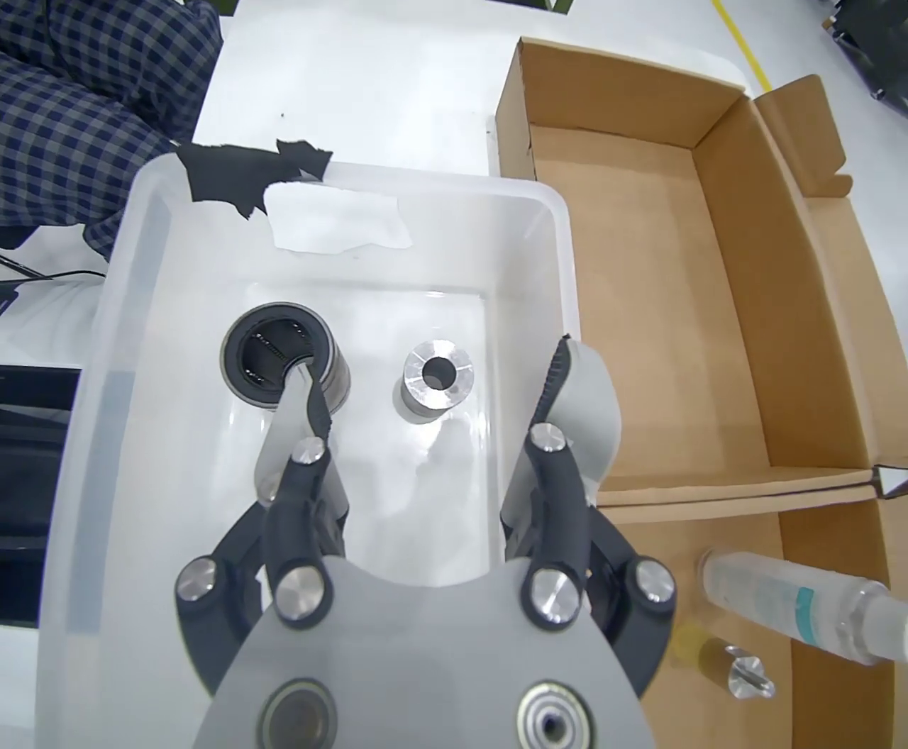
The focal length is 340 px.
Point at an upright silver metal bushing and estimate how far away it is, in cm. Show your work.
Position in the image: (414, 372)
Opposite edges: (432, 416), (444, 340)
Size in pixels = sqrt((444 - 432)**2 + (416 - 340)**2) = 77 px
Actual size ~ 4.1 cm
Distance = focal length * actual size / size in pixels = 340 * 4.1 / 77 = 18.1 cm
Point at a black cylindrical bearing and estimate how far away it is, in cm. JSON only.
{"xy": [255, 340], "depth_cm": 16.4}
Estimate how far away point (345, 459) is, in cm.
21.6
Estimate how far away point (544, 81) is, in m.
0.262
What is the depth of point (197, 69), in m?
0.380
